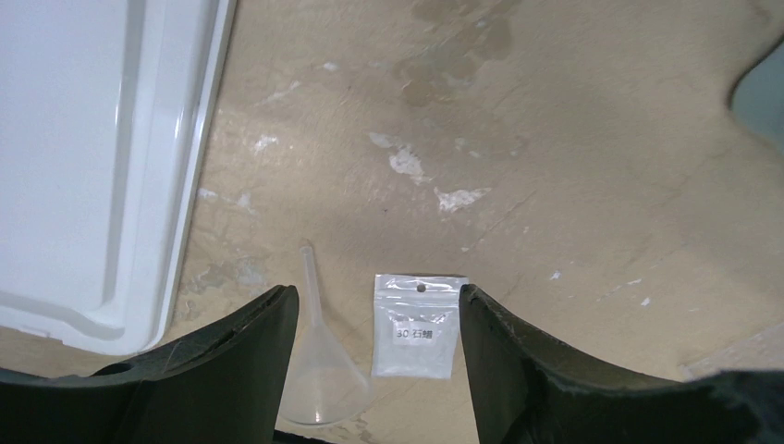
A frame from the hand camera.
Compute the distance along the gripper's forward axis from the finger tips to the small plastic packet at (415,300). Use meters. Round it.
0.06
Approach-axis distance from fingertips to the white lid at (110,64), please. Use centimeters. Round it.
9
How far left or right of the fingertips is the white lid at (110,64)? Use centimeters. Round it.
left by 12
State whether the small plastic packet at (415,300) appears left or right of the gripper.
right
